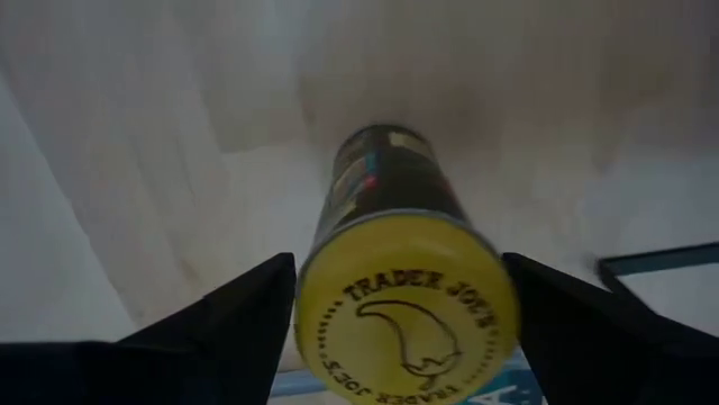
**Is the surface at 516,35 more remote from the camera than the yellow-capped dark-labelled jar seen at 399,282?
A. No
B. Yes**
B. Yes

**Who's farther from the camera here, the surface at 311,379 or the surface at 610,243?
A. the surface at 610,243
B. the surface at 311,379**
B. the surface at 311,379

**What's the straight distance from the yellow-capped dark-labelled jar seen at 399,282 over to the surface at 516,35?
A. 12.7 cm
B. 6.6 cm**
A. 12.7 cm

